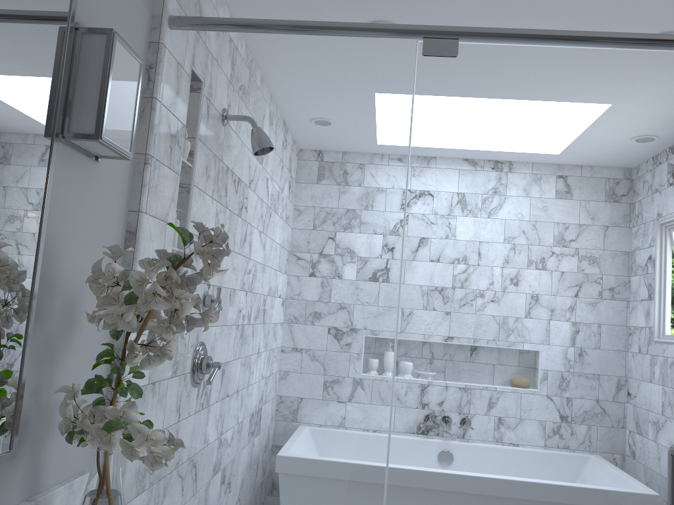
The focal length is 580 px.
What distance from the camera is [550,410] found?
5.21 meters

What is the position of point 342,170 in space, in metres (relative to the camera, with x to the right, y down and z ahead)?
(0.07, -0.96, 6.85)

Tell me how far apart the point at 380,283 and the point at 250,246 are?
1430mm

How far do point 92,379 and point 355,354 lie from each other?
4.67 metres

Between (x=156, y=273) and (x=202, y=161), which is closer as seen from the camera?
(x=156, y=273)

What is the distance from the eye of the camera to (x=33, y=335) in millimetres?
1210

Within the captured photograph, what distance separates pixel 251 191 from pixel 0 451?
4848 mm

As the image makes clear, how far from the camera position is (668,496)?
9.87 feet

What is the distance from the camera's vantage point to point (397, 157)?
680 cm

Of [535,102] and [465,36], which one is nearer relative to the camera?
[465,36]

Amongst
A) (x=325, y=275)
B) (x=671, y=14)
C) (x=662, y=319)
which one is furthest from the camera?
(x=325, y=275)

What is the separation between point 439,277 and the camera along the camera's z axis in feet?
19.8

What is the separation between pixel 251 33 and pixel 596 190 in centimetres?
403

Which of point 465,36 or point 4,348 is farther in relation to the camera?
point 465,36

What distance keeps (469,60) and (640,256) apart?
2575 millimetres

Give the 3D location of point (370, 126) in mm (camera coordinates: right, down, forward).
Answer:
(379, -1408, 6519)

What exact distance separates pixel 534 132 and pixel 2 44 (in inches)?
244

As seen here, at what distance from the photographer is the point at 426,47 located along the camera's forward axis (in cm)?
162

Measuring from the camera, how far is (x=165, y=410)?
4222mm

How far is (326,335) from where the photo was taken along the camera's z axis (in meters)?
5.94

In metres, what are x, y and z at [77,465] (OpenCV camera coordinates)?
(-0.63, 0.52, 1.43)

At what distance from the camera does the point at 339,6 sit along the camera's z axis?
84.5 inches

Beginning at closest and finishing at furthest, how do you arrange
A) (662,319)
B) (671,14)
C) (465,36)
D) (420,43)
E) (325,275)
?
1. (465,36)
2. (671,14)
3. (662,319)
4. (420,43)
5. (325,275)
